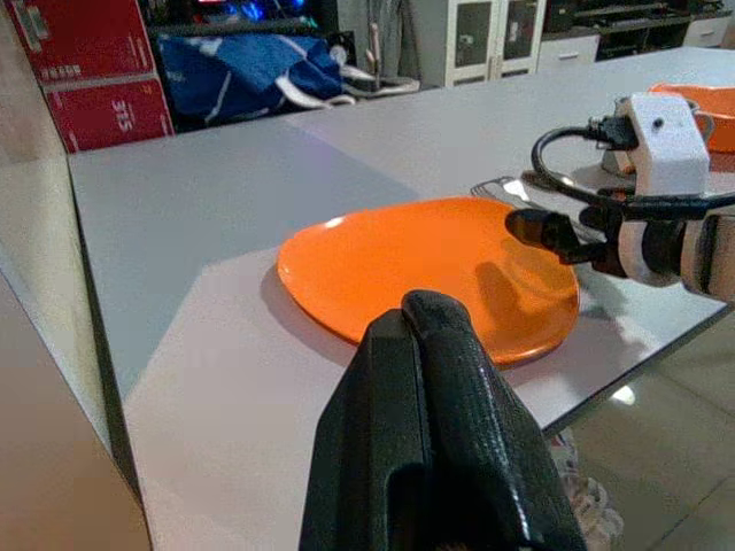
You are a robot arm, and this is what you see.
At what distance from the camera does pixel x=169, y=357 appear?
A: 5.7 in
B: 1.3 in
C: 2.8 in
D: 11.9 in
Answer: D: 11.9 in
ok so pixel x=36, y=383 and pixel x=225, y=308, which one is further away from the camera in this shot
A: pixel x=36, y=383
B: pixel x=225, y=308
Answer: B: pixel x=225, y=308
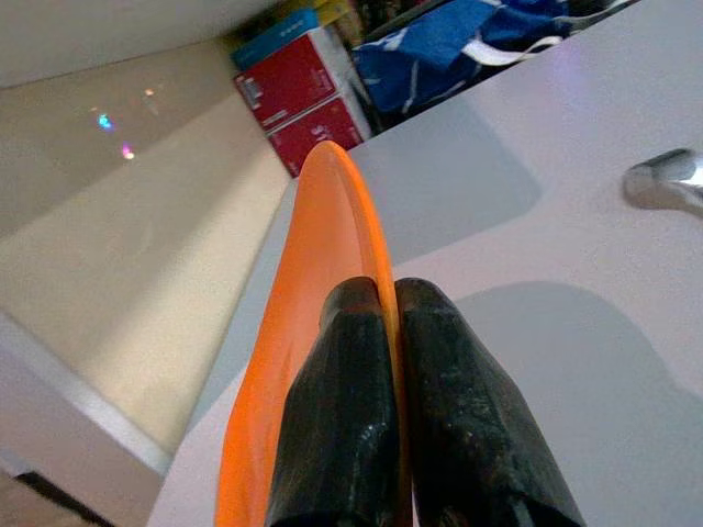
At what distance from the camera does pixel x=578, y=178 appear?
A: 7.6 in
B: 26.3 in
C: 14.1 in
D: 49.1 in
Answer: C: 14.1 in
ok so pixel x=379, y=113 and pixel x=310, y=396, which one is further away from the camera in this shot
A: pixel x=379, y=113
B: pixel x=310, y=396
Answer: A: pixel x=379, y=113
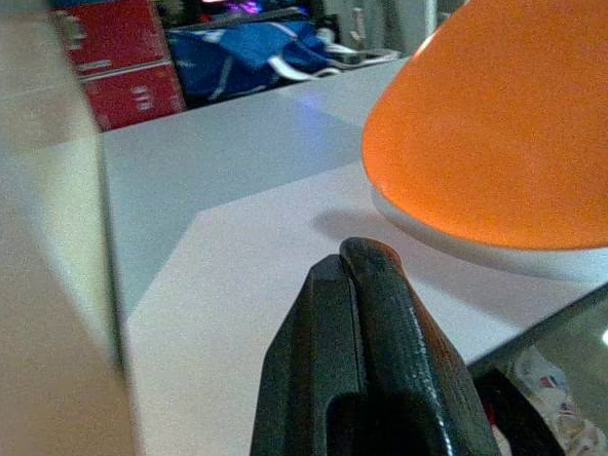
At what distance from the camera does the blue bag near x=249, y=53 appear?
A: 34.2 in
B: 66.4 in
Answer: A: 34.2 in
ok so pixel x=218, y=82 and pixel x=390, y=345, which one is further away from the camera in this shot
A: pixel x=218, y=82
B: pixel x=390, y=345
Answer: A: pixel x=218, y=82
